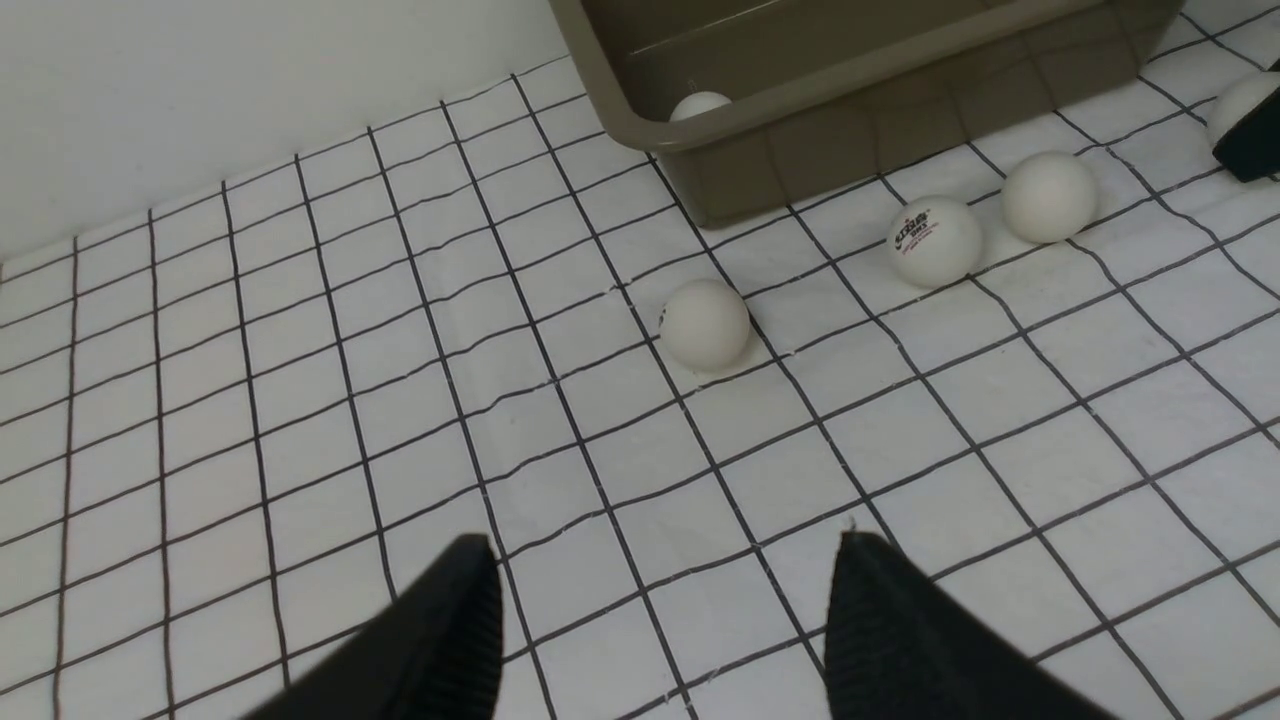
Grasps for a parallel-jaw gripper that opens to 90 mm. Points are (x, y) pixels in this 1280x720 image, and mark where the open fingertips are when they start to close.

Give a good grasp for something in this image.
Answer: [[643, 356], [775, 329]]

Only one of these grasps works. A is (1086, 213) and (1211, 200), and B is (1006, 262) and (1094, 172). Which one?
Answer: B

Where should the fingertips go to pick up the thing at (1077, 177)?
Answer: [[952, 219], [1141, 206]]

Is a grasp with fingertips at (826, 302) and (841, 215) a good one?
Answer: No

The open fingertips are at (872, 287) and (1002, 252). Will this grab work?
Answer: Yes

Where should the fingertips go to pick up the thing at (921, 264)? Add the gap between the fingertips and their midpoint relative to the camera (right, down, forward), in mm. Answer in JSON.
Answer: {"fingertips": [[837, 269], [1030, 256]], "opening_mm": 83, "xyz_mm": [129, -49, 408]}

